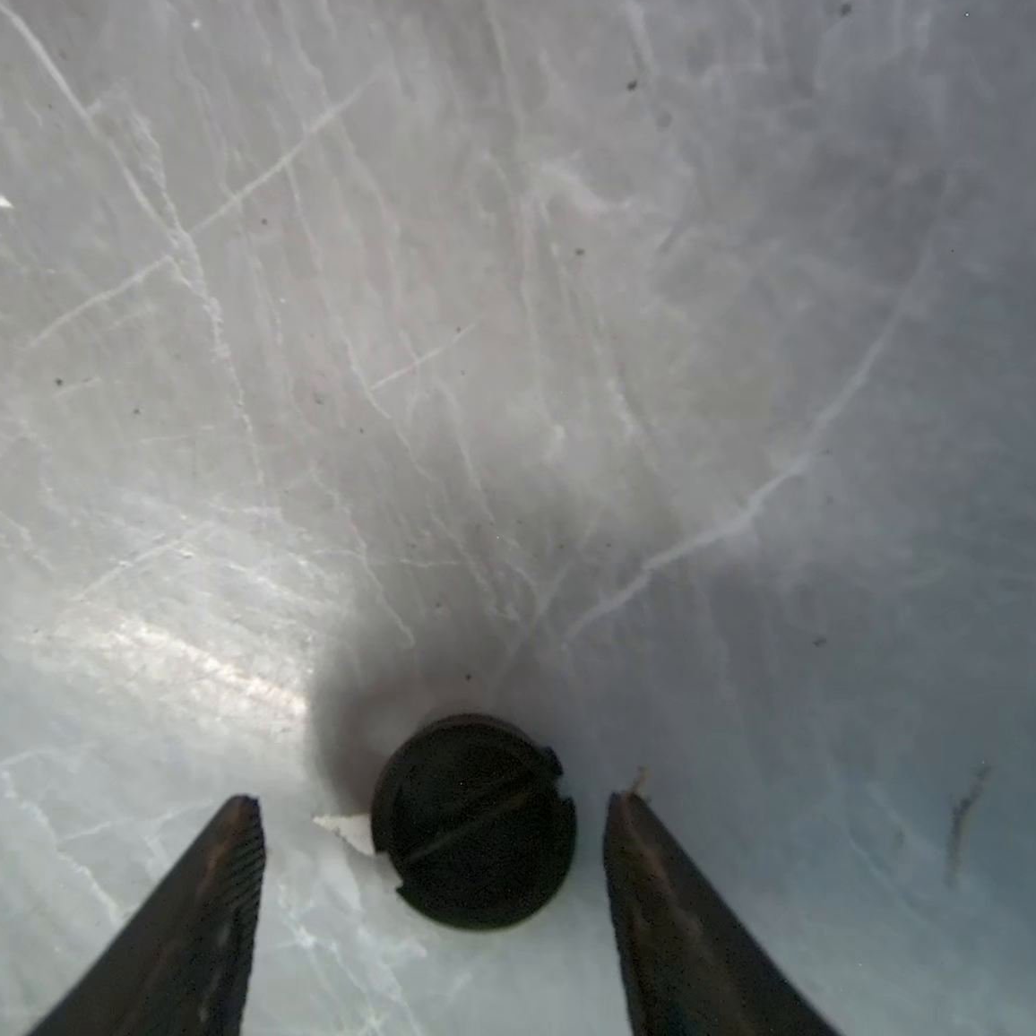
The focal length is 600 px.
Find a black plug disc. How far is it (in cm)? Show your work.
Pixel: (468, 809)
Opposite edges: (386, 852), (559, 794)
Apparent span = √((559 − 386)² + (852 − 794)²) = 182 px
Physical span ≈ 3.3 cm
Depth = focal length × physical span ÷ apparent span = 600 × 3.3 ÷ 182 = 10.9 cm
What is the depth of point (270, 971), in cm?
11.8
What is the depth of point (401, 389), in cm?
10.8
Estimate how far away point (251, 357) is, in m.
0.110
